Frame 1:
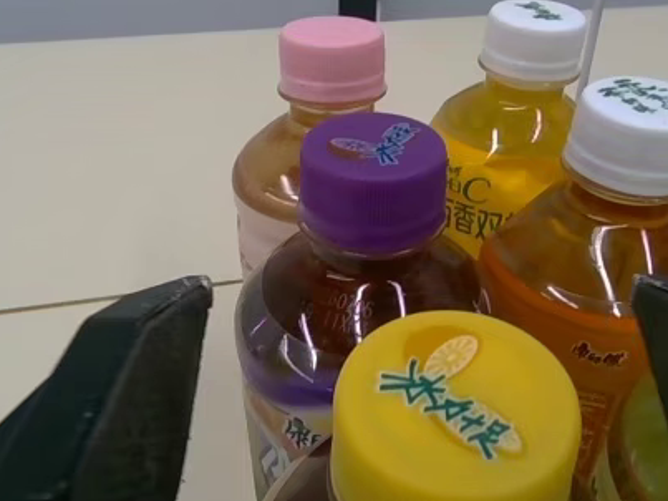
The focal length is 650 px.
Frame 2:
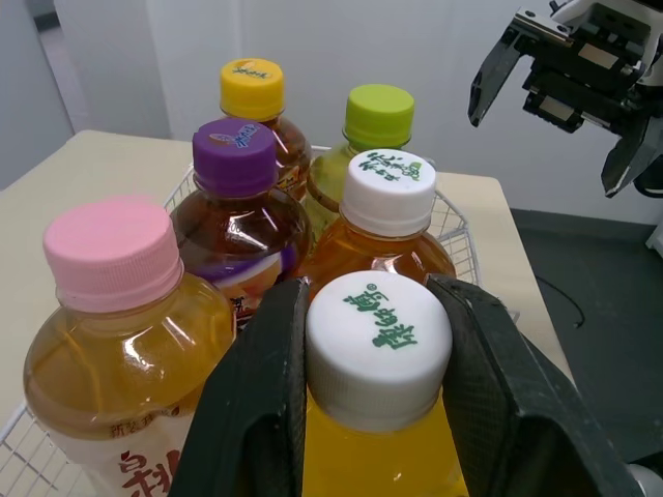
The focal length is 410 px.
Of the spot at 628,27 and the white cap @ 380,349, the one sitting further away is the spot at 628,27.
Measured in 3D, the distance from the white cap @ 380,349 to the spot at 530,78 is 19.8 cm.
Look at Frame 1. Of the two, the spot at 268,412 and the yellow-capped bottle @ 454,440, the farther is the spot at 268,412.
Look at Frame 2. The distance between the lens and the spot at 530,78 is 21.3 cm.
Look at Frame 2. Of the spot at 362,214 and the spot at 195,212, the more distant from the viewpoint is the spot at 195,212.
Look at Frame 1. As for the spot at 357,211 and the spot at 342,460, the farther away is the spot at 357,211.
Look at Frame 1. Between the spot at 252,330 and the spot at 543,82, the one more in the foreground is the spot at 252,330.
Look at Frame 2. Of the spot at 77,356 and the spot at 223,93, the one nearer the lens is the spot at 77,356.
